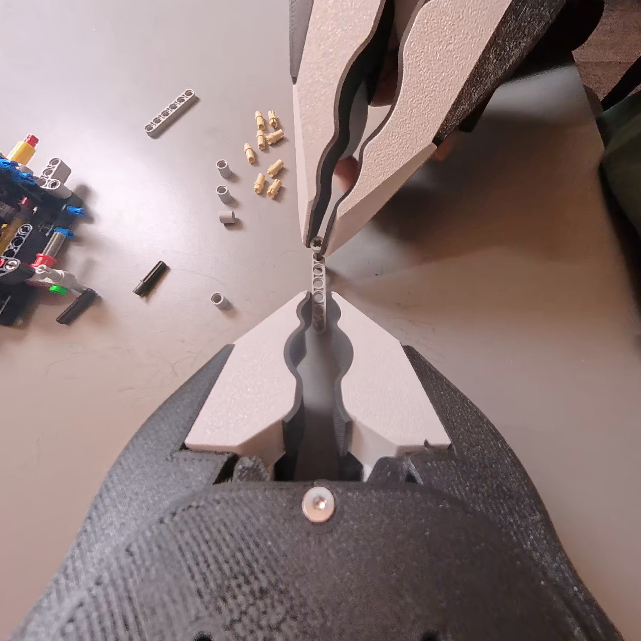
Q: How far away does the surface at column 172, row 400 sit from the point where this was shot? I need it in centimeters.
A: 7 cm or so.
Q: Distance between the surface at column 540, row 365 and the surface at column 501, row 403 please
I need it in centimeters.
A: Just about 3 cm.
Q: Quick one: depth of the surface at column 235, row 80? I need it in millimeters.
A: I'd estimate 206 mm.
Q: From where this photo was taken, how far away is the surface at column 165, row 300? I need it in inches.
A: 6 in, roughly.
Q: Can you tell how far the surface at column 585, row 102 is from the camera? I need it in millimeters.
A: It's roughly 197 mm from the lens.
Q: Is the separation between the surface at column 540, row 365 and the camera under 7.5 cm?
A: no
